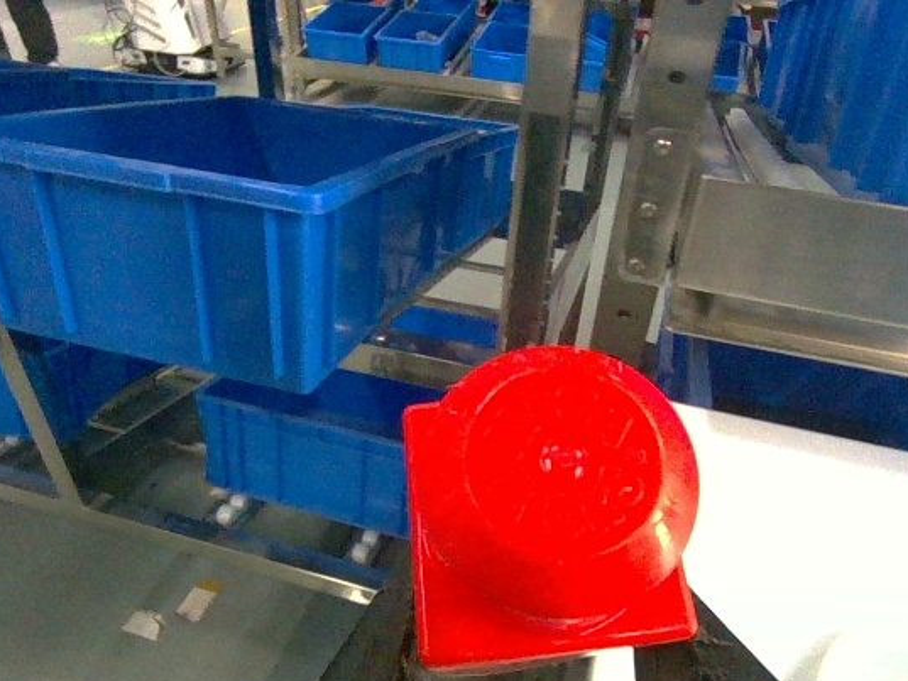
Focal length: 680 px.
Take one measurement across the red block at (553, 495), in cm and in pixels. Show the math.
Physical span ≈ 3.7 cm
Opposite edges: (545, 344), (563, 658)
Span in the image = √((563 - 545)² + (658 - 344)²) = 315 px
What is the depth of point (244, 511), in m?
1.060
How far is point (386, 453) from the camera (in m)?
0.960
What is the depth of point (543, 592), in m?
0.068
